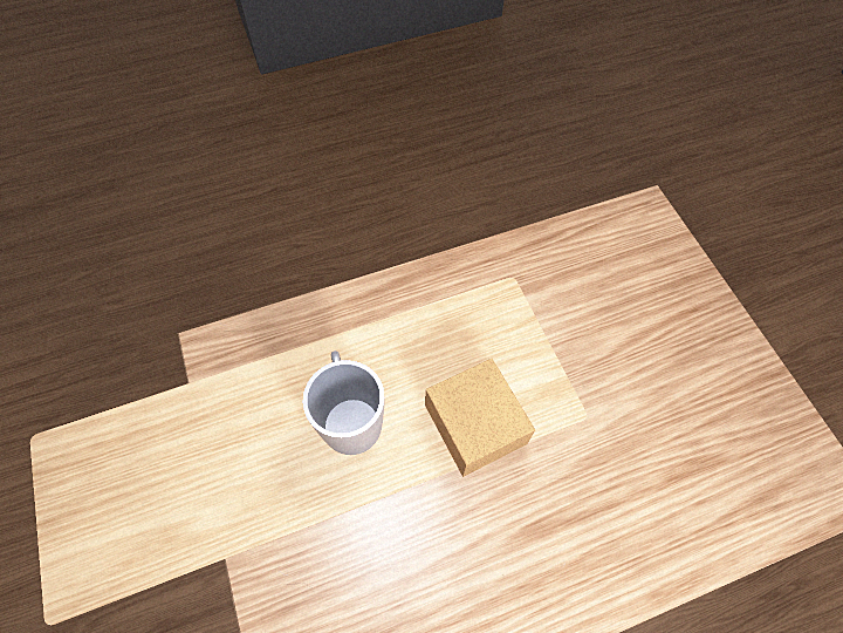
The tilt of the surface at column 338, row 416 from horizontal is 0°.
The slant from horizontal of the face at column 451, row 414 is 0°.
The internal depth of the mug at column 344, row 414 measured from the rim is 9 cm.
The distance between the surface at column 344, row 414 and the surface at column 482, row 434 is 18 cm.
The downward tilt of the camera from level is 62°.
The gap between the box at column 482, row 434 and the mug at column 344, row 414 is 5 cm.
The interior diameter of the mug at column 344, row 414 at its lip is 8 cm.
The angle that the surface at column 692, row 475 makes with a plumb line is 90°.
